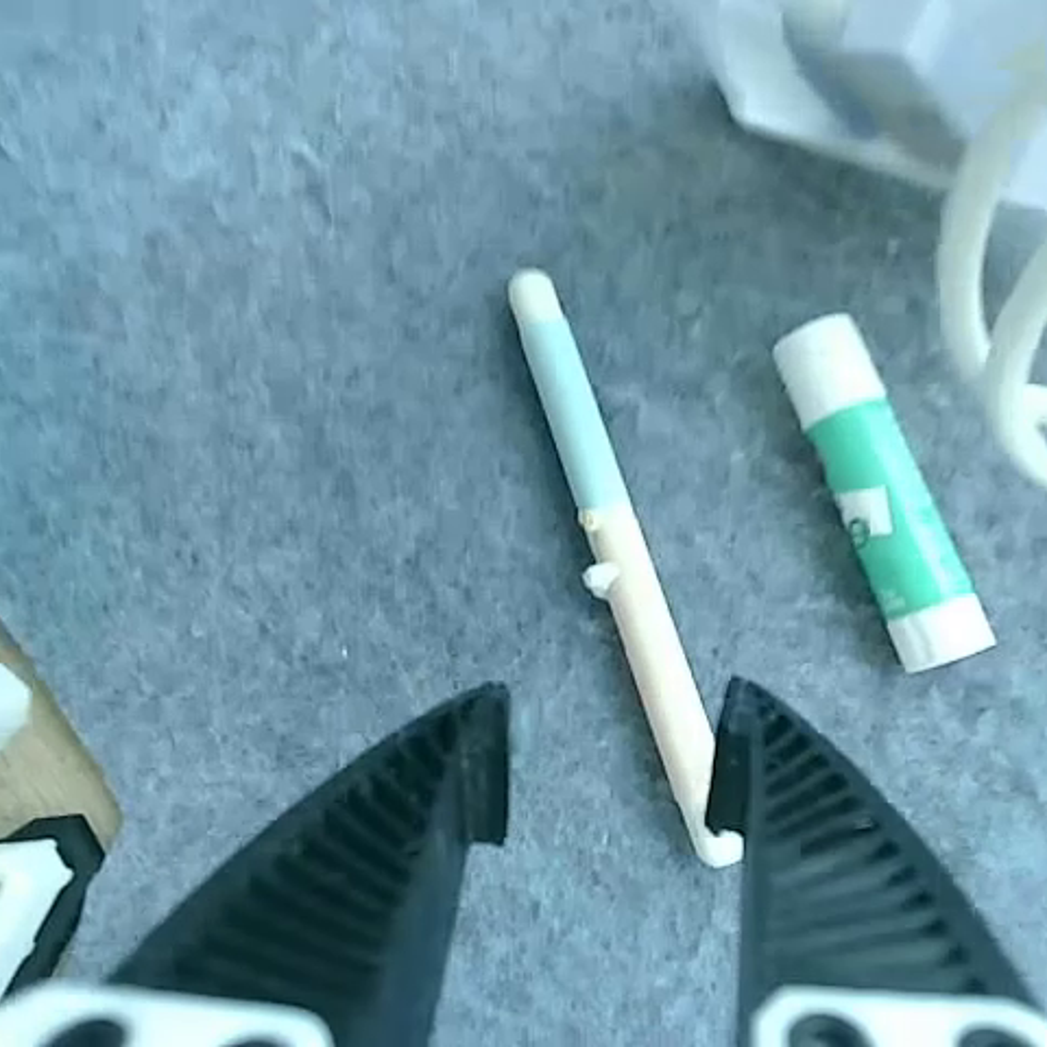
- After spinning the image half a turn, is the wooden base board seen at (x=44, y=775) on the left-hand side?
(A) yes
(B) no
- B
- If the camera were pointing due south, would the pale blue pen seen at (x=622, y=576) be east or west of the green glue stick seen at (x=936, y=622)?
(A) west
(B) east
- B
